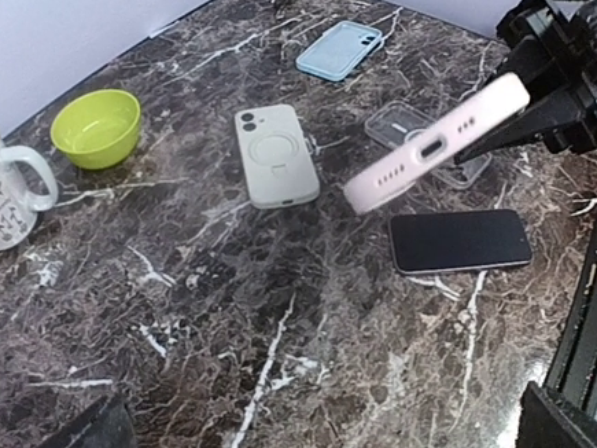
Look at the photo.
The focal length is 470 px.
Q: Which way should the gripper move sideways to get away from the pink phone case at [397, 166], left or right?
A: left
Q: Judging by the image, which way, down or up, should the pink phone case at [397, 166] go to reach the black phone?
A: down
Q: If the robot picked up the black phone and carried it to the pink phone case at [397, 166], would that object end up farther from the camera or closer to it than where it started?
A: closer
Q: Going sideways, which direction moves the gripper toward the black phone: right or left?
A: right
